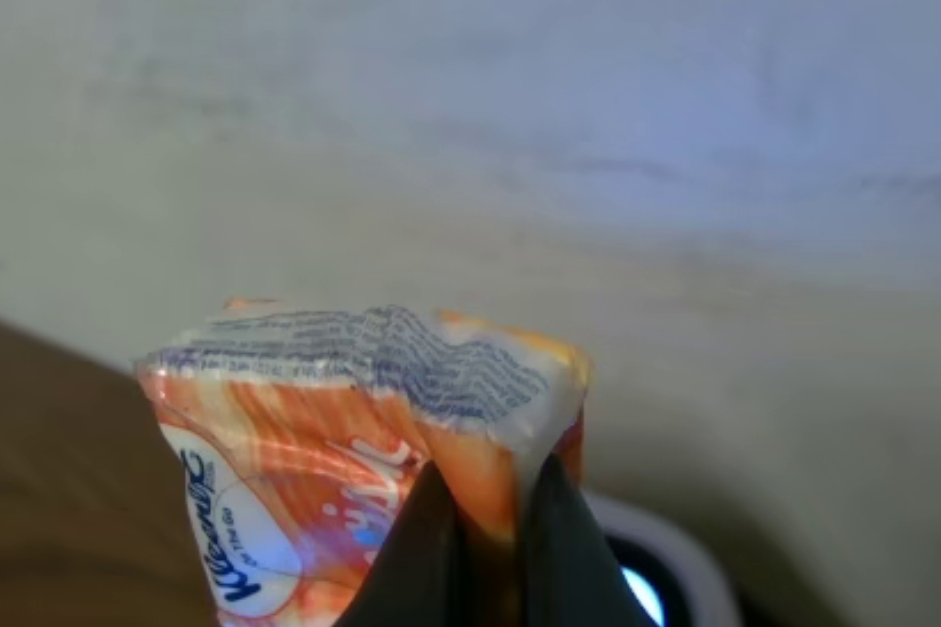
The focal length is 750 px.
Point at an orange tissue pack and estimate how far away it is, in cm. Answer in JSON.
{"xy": [314, 399], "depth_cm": 10.0}
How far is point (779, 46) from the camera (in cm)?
14.1
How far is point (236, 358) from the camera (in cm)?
10.7
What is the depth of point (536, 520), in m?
0.078
